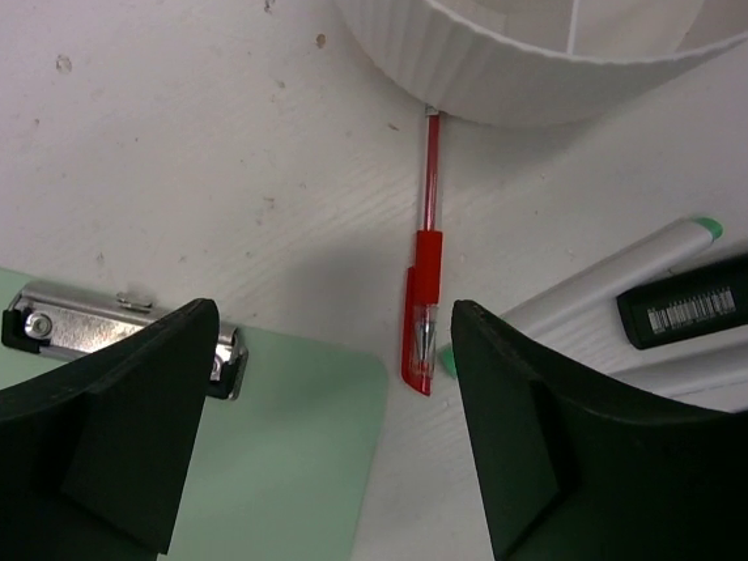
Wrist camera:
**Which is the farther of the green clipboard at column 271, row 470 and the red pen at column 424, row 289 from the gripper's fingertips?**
the green clipboard

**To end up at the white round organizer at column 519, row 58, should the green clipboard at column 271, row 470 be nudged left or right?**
right

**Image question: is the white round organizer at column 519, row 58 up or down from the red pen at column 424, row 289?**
up

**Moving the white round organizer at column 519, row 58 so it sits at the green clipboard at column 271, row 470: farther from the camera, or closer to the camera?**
farther

